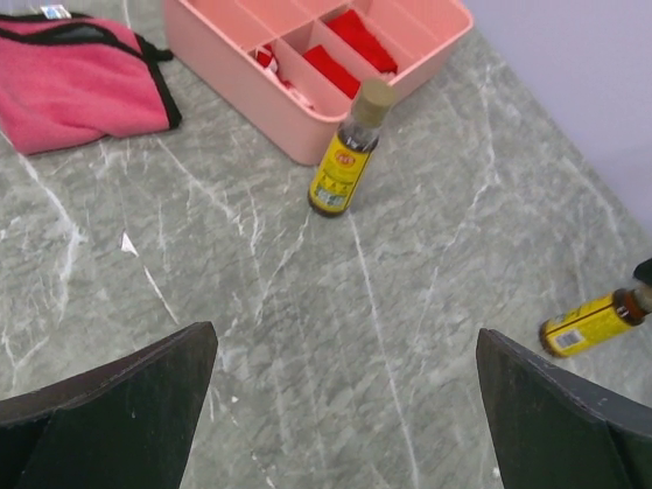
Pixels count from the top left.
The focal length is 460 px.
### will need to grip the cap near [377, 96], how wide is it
Roughly 2.6 centimeters.

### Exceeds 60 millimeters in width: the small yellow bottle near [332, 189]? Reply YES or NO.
NO.

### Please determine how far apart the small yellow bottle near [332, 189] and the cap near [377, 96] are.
Roughly 10.6 centimeters.

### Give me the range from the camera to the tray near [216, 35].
Roughly 41.4 centimeters.

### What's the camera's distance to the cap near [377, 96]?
Roughly 34.6 centimeters.

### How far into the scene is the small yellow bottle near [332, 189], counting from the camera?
Roughly 42.8 centimeters.

